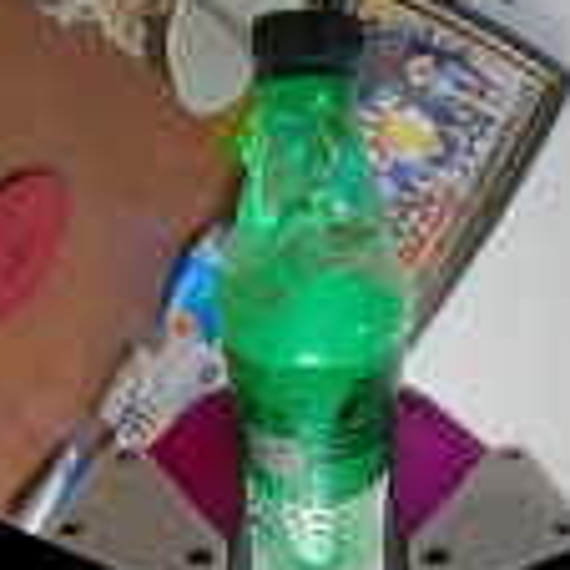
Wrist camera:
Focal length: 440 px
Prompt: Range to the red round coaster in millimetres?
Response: Approximately 200 mm.

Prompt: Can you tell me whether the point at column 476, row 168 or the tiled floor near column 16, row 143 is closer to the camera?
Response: I don't see any tiled floor in this image.

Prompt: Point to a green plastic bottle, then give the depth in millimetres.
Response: column 310, row 285, 96 mm

